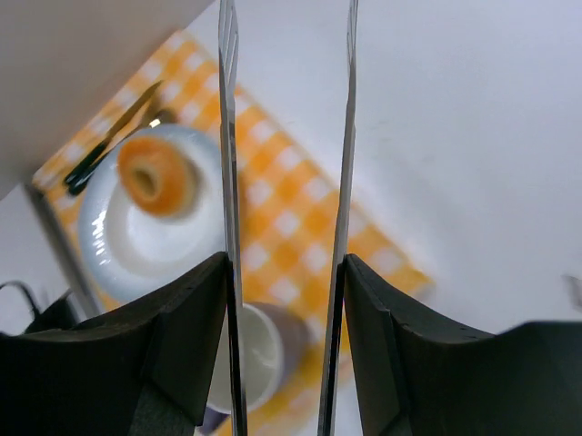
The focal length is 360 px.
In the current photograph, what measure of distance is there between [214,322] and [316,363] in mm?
248

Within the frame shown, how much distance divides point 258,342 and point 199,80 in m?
0.326

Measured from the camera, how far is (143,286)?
0.387 m

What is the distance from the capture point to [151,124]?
0.453 meters

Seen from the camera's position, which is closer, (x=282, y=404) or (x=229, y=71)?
(x=282, y=404)

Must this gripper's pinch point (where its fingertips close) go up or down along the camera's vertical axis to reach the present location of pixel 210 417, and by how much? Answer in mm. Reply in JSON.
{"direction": "down", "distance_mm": 145}

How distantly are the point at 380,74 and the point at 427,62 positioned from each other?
5.1cm

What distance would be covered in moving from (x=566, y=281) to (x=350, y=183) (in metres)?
0.211

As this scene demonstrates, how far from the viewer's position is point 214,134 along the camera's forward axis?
0.425 meters

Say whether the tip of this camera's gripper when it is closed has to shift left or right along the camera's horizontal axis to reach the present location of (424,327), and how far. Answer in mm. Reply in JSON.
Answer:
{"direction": "right", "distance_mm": 32}

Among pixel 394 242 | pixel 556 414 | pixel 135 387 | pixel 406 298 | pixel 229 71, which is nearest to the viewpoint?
pixel 556 414

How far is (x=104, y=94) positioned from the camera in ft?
1.584

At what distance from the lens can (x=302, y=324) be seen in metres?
0.355

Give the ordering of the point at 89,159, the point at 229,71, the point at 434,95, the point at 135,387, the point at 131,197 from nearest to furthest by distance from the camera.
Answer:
the point at 135,387, the point at 434,95, the point at 131,197, the point at 229,71, the point at 89,159

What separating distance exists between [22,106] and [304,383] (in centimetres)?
46.2

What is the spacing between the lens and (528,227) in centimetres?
32.4

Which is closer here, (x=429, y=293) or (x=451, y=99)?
(x=429, y=293)

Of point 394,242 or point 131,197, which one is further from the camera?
point 131,197

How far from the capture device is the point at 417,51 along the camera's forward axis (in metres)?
0.390

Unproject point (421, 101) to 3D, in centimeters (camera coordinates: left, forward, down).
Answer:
(-13.0, 37.7, -12.1)

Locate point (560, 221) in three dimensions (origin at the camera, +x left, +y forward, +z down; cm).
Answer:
(-23.5, 31.8, 0.5)

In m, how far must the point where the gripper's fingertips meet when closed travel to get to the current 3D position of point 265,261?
0.237

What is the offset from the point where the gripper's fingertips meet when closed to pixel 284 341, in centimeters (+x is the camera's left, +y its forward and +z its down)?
(0.7, 14.5, 8.5)

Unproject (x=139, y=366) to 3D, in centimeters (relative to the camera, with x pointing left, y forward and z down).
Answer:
(3.1, 6.8, 2.9)

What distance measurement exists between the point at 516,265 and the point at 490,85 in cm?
18.2

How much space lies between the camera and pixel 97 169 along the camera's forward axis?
1.425 feet

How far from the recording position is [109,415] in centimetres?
6.2
